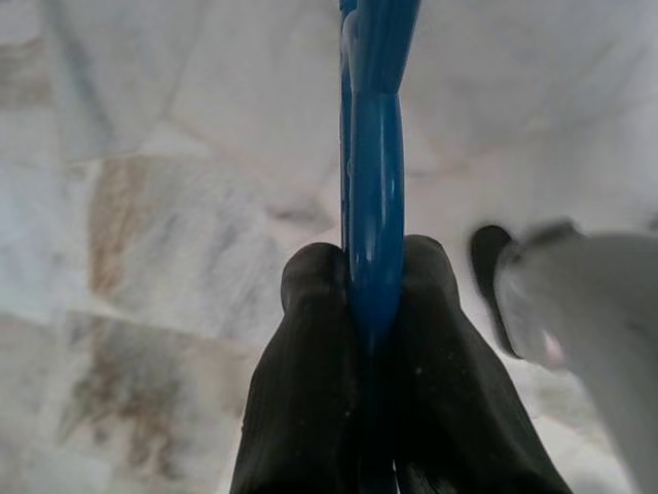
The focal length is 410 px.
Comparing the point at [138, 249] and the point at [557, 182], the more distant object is the point at [138, 249].
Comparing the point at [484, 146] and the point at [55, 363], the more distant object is the point at [55, 363].
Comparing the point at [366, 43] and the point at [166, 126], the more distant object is the point at [166, 126].
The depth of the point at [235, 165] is 685 millimetres.
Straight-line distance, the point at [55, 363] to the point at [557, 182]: 1006 millimetres.
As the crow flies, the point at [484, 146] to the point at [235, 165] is 392 millimetres.
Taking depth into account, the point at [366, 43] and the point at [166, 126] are 740 millimetres apart.
